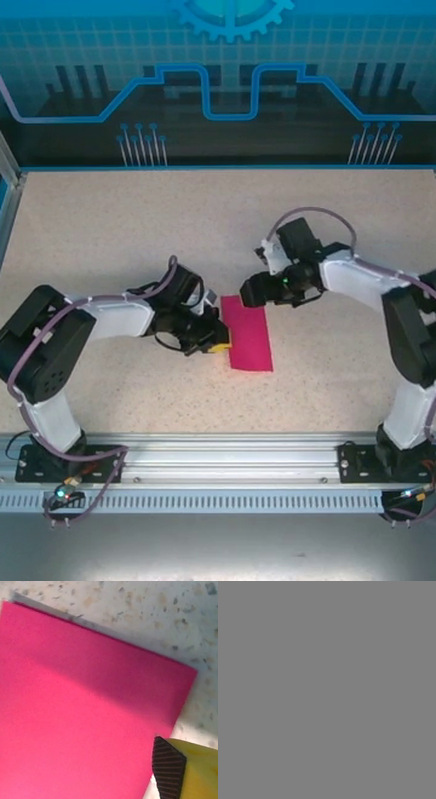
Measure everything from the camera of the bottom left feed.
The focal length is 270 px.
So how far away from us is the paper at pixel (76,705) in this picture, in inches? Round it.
5
